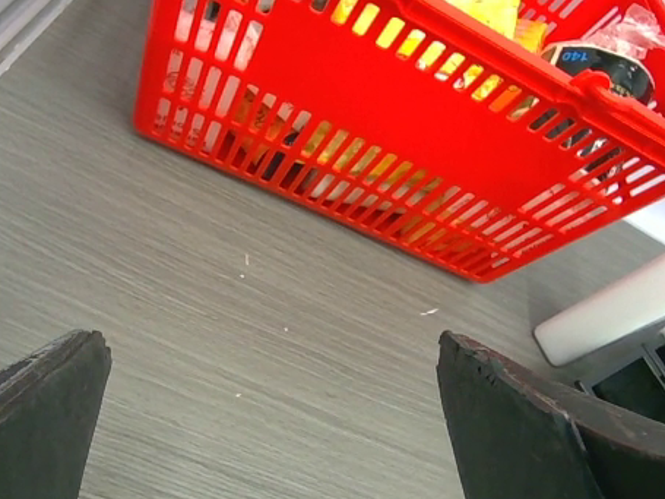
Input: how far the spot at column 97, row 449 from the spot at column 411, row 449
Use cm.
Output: The spot at column 411, row 449 lies at a distance from the spot at column 97, row 449 of about 23.9 cm.
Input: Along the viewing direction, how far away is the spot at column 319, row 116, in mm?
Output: The distance from the camera to the spot at column 319, row 116 is 433 mm.
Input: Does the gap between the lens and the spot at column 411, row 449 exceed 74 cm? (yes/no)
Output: No
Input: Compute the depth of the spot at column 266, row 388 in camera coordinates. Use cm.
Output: The estimated depth of the spot at column 266, row 388 from the camera is 41.6 cm.
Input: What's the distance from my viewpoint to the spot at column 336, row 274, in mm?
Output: Along the camera's viewing axis, the spot at column 336, row 274 is 511 mm out.
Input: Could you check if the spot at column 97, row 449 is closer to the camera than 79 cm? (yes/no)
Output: Yes
